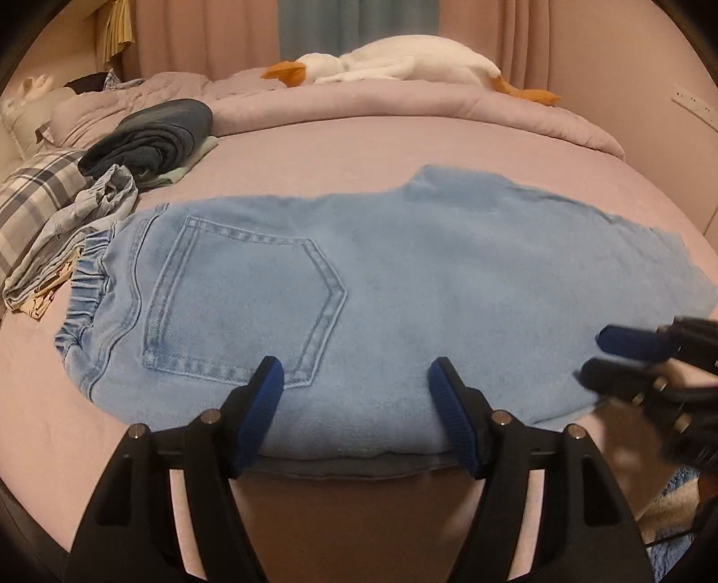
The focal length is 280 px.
Between the light blue jeans at pixel column 404, row 278 and the plush goose at pixel column 404, row 63, which is at greater depth? Answer in a sentence.

Ranking the light blue jeans at pixel column 404, row 278 and the plush goose at pixel column 404, row 63 by depth, the farther comes out as the plush goose.

Give me the range from the camera to the surface at column 447, row 242. [meters] Answer in a sentence.

Along the camera's viewing axis, the surface at column 447, row 242 is 0.170 m out.

Checking: how far is the bed at pixel column 314, row 144 from my camera right now, in meters? Answer in a sentence.

As far as I can tell, the bed at pixel column 314, row 144 is 0.351 m from the camera.

From the camera's point of view, is the surface at column 224, row 381 more than 0.2 m away? Answer yes or no.

No

